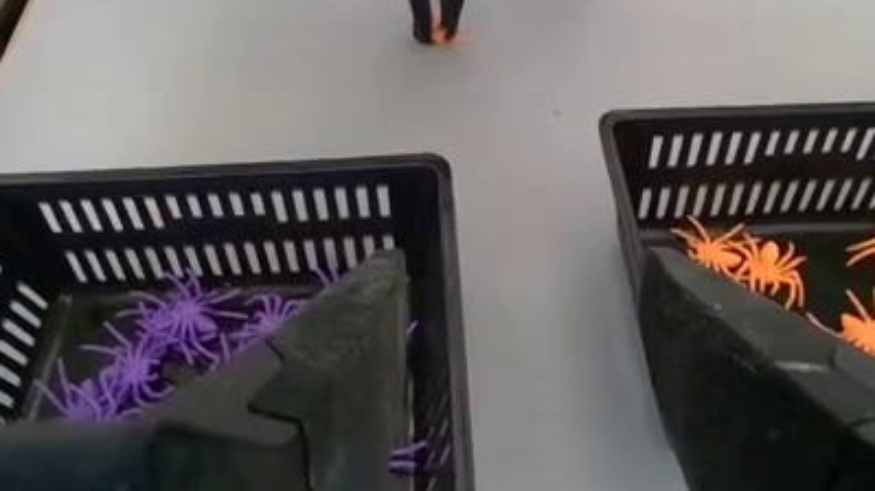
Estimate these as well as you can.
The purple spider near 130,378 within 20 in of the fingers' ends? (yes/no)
yes
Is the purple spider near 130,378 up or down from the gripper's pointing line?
down
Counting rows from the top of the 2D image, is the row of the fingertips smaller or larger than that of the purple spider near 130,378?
smaller
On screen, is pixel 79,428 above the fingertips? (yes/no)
no
